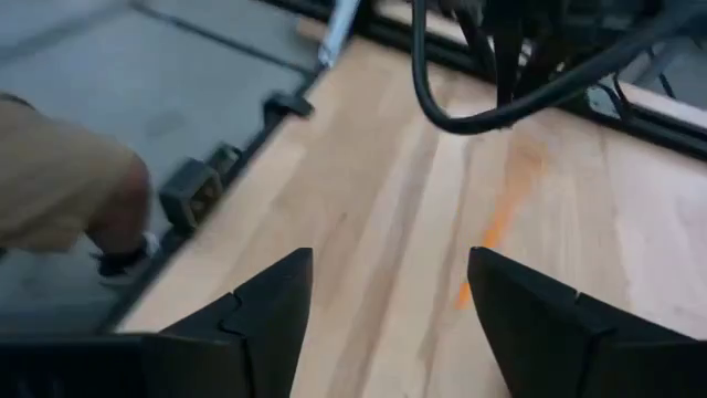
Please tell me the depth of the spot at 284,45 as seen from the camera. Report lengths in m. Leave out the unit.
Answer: 2.01
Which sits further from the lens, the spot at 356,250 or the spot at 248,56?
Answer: spot at 248,56
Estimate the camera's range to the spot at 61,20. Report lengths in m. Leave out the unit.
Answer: 1.77
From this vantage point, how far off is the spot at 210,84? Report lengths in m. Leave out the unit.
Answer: 1.68
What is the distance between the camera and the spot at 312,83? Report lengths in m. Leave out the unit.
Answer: 0.49
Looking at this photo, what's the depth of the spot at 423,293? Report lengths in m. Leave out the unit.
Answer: 0.33
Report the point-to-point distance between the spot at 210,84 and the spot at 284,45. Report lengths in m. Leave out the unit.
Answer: 0.55
